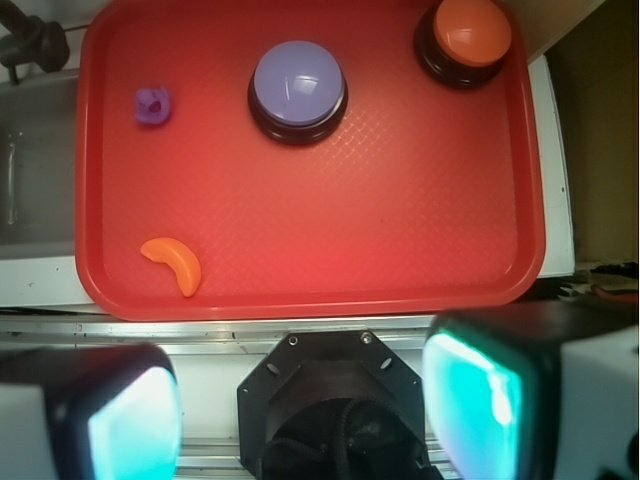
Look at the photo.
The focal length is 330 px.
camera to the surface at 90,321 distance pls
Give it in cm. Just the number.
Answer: 29.0
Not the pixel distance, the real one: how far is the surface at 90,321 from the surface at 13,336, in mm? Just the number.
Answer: 94
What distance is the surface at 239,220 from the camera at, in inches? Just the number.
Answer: 11.2
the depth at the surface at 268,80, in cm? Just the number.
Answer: 25.7
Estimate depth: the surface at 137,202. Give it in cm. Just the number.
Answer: 28.4
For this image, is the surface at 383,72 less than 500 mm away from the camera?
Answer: yes
